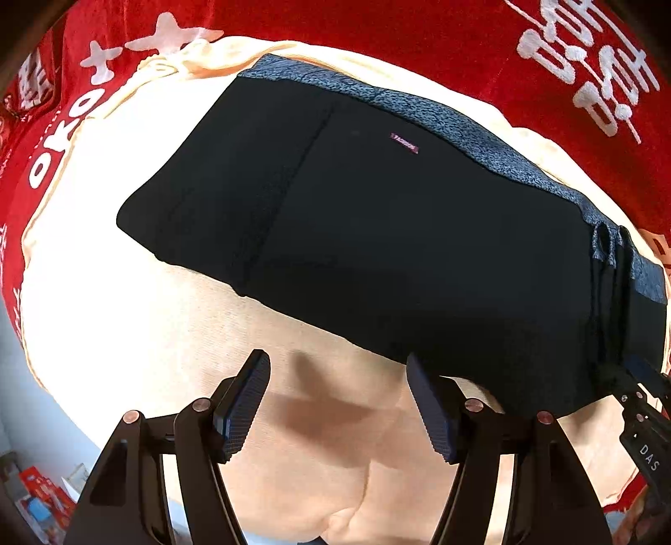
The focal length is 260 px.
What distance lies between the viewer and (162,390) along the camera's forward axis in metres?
0.157

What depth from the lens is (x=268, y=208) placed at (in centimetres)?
16.5

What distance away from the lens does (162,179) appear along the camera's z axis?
16.2 centimetres

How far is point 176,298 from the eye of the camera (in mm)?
162

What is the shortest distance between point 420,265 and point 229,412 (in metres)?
0.145

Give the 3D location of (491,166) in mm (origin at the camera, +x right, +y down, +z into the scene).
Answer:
(138, -107, 185)

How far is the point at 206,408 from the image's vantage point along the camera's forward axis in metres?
0.071

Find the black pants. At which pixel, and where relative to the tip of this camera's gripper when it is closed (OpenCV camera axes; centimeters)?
(378,235), offset (2.7, -6.8, 3.8)

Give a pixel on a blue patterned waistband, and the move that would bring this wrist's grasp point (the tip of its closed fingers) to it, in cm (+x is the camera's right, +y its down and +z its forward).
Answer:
(482, 138), offset (13.6, -17.2, 5.6)

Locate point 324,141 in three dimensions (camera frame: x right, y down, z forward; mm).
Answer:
(-9, -108, 173)

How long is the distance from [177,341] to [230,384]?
105 mm

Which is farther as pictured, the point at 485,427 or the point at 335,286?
the point at 335,286

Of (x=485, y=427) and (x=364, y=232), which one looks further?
(x=364, y=232)

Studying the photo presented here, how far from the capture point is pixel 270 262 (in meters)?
0.163

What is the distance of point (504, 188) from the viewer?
184 mm

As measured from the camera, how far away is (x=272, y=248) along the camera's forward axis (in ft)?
0.536

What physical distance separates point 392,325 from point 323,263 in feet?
0.195

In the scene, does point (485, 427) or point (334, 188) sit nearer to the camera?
point (485, 427)

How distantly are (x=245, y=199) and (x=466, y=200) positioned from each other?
0.538ft

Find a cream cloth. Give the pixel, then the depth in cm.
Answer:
(126,302), 15.9 cm
